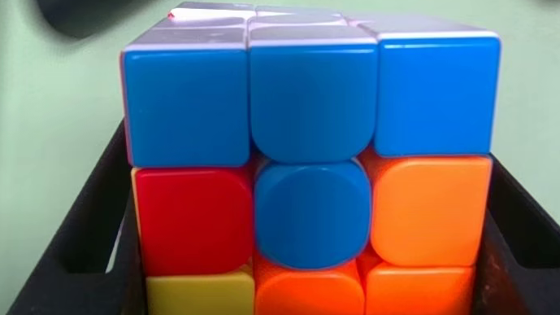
How wide does the hand have to open to take the cube? approx. 19 millimetres
i need the depth for the cube approx. 87 millimetres
